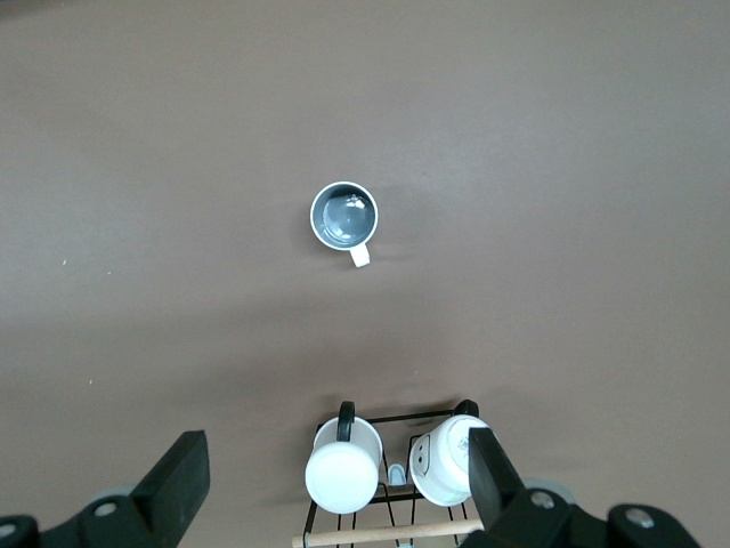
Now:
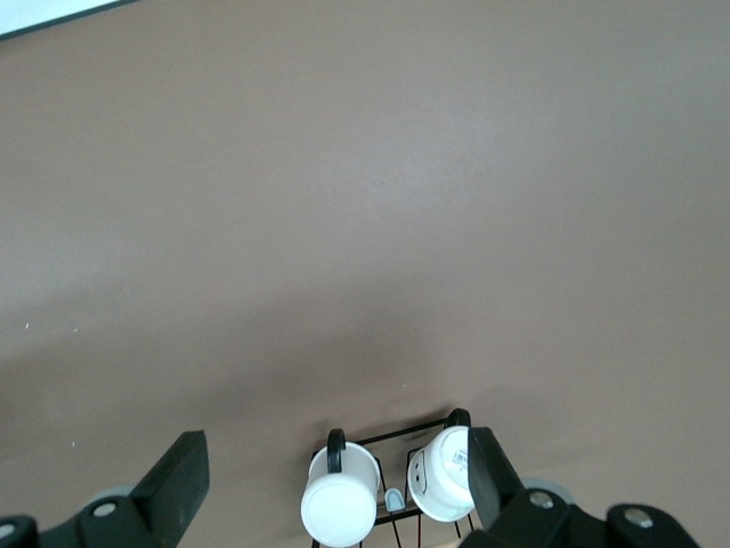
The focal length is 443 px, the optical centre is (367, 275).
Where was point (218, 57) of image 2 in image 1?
[285, 32]
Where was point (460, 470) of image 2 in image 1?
[464, 456]
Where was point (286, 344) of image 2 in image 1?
[309, 315]
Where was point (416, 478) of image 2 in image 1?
[419, 460]
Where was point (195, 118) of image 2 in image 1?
[254, 87]
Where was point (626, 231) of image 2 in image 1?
[653, 252]
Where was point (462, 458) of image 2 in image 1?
[466, 446]
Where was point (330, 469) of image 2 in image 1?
[338, 437]
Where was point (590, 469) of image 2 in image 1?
[585, 480]
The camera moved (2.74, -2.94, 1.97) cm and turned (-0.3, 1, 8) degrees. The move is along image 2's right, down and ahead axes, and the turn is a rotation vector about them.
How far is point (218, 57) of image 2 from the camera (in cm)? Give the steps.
In image 1: (285, 32)
Lens distortion: small
Corrected for the turn = (285, 32) rotated by (0.3, -1, -8) degrees = (243, 42)
Shift in x = 243 - 218 = 25 px
Pixels from centre = 243 - 367 = -124 px
Depth = (focal length · move right - pixels from centre · move ahead) / shift = (443 · 2.74 - (-124) · 1.97) / 25 = (1213.82 - (-244.28)) / 25 = 1458.1 / 25 = 58.3 cm
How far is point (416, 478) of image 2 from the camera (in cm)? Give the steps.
In image 1: (419, 460)
Lens distortion: small
Corrected for the turn = (419, 460) rotated by (0.3, -1, -8) degrees = (436, 448)
Shift in y = 448 - 478 = -30 px
Pixels from centre = 448 - 275 = 173 px
Depth = (focal length · move down - pixels from centre · move ahead) / shift = (443 · (-2.94) - 173 · 1.97) / (-30) = (-1302.42 - 340.81) / (-30) = -1643.23 / (-30) = 54.8 cm
